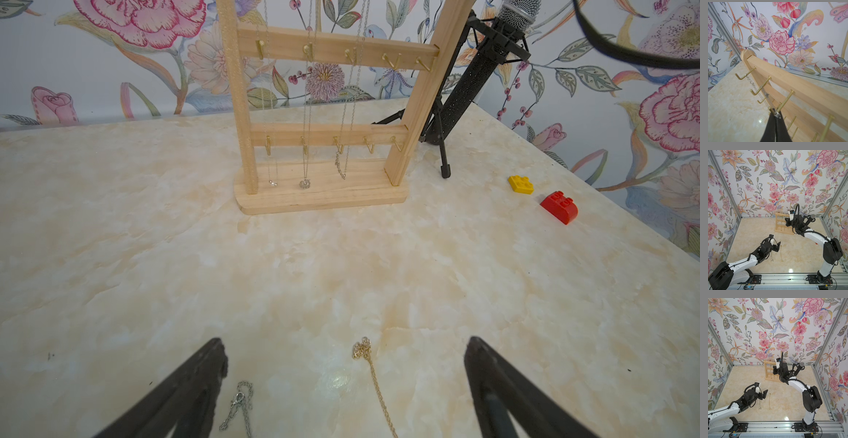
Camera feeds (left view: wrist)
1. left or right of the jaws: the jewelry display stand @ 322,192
left
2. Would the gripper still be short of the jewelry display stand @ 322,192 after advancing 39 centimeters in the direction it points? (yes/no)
no
